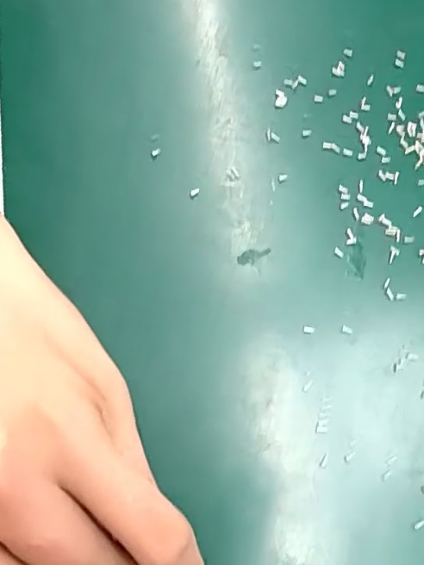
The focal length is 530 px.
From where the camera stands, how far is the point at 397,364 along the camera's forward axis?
0.199 metres

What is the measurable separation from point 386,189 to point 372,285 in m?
0.046

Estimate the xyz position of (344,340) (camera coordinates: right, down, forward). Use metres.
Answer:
(0.053, 0.023, 0.205)

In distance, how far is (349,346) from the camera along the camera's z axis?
0.668 feet

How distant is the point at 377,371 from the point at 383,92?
13.4 centimetres

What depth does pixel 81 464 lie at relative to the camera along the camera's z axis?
0.452ft

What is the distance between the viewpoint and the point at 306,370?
0.202m

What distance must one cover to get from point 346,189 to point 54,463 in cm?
15.9

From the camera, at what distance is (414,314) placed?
20.6 cm

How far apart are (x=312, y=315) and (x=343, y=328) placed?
0.045 feet

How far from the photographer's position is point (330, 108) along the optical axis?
24.8 cm

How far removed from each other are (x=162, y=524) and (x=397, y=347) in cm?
11.3

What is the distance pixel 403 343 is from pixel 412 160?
0.086 metres

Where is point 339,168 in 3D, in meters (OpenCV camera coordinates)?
(0.058, -0.051, 0.236)

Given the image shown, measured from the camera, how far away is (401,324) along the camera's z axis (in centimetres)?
20.4

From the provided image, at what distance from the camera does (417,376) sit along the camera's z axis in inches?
7.75

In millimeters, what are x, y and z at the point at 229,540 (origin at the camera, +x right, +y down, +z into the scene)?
(7, 95, 188)

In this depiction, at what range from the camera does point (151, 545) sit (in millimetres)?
135
